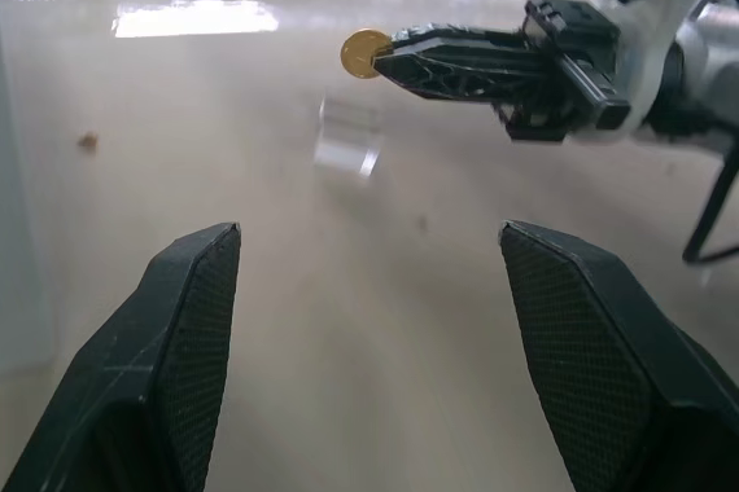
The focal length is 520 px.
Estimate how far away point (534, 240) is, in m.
0.088
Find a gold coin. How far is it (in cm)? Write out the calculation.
Position in the image: (366, 43)
Opposite edges: (353, 76), (372, 30)
Apparent span = √((372 − 353)² + (76 − 30)²) = 50 px
Real span ≈ 2.3 cm
Depth = focal length × real span / apparent span = 520 × 2.3 / 50 = 23.9 cm
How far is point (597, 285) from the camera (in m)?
0.070
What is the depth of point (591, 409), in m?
0.068
